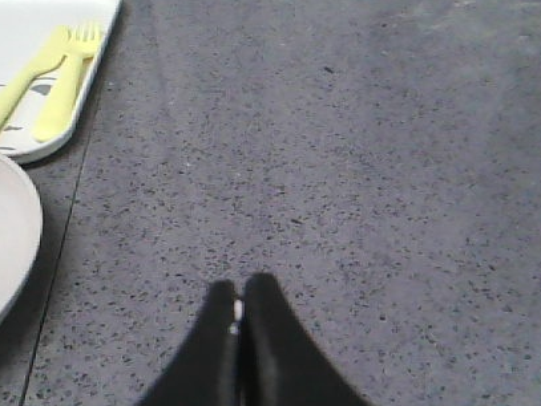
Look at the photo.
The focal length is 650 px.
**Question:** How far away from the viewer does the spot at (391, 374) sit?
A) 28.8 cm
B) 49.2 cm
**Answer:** A)

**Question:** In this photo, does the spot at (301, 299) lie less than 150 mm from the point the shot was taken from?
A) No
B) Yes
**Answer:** A)

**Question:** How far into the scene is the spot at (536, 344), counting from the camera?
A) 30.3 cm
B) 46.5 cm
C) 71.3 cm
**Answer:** A)

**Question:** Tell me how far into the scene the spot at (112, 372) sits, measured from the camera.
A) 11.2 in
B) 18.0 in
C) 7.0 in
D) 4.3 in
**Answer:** A)

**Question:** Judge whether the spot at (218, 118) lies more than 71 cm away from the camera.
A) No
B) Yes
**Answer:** A)

